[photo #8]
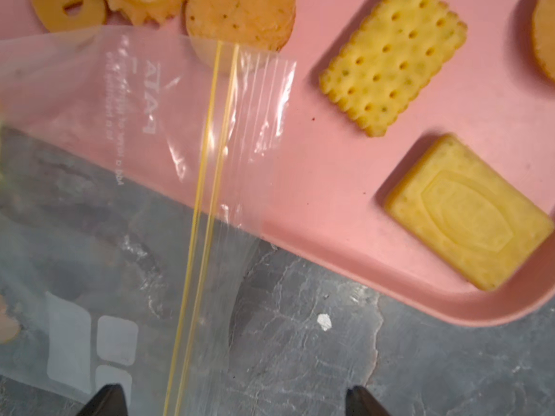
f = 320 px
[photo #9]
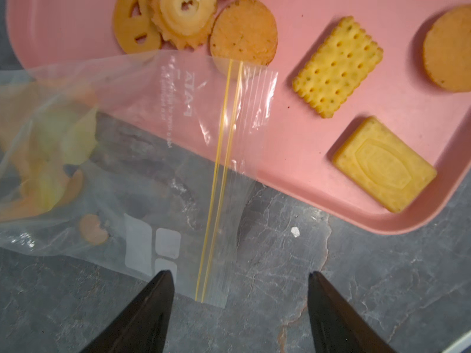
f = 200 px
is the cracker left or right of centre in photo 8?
Right.
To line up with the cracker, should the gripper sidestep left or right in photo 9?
Right.
